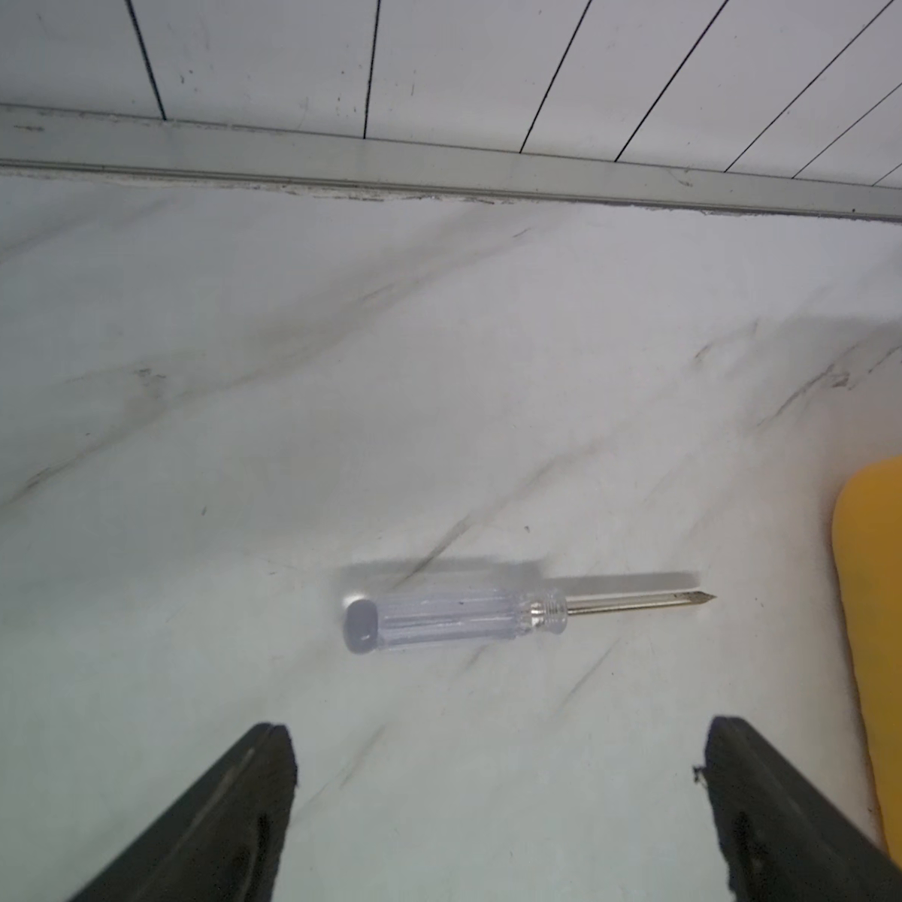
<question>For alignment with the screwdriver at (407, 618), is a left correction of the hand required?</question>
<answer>Yes.</answer>
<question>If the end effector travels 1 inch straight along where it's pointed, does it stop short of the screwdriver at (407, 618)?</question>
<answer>Yes.</answer>
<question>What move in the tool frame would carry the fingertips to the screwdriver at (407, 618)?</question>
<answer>Left by 0.024 m / down by 0.035 m / forward by 0.065 m.</answer>
